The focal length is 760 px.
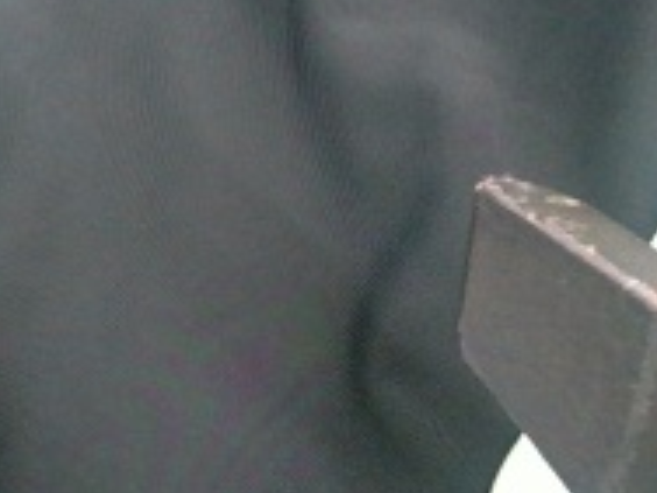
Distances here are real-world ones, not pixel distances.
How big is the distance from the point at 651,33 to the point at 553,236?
0.232 ft

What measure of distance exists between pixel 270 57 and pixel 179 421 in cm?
7.9

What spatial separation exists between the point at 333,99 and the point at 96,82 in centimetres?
5.5

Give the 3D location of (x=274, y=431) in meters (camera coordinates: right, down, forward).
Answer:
(-0.010, 0.032, 0.133)

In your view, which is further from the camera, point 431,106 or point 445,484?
point 431,106

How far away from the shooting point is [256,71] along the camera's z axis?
6.39 inches

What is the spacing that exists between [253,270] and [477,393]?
45 millimetres

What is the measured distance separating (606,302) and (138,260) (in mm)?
91

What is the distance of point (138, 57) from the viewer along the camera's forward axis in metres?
0.168

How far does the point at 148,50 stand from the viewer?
16.9 centimetres

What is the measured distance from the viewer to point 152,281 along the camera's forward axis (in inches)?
5.75

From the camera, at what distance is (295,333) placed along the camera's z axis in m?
0.139

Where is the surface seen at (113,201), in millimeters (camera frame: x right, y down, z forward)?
(-45, -10, 154)

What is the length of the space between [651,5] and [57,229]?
119mm

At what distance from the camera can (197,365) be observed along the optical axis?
139 mm

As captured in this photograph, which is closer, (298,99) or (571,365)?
(571,365)

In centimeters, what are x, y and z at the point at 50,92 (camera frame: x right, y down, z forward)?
(-6.4, -3.6, 16.7)

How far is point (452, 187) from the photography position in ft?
0.468

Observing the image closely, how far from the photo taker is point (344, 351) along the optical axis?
0.448ft

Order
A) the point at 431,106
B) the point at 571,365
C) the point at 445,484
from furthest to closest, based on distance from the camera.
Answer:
the point at 431,106, the point at 445,484, the point at 571,365

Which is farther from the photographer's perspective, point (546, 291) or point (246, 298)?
point (246, 298)

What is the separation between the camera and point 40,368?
13.9 centimetres

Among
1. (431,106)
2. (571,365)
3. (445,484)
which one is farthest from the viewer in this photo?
(431,106)
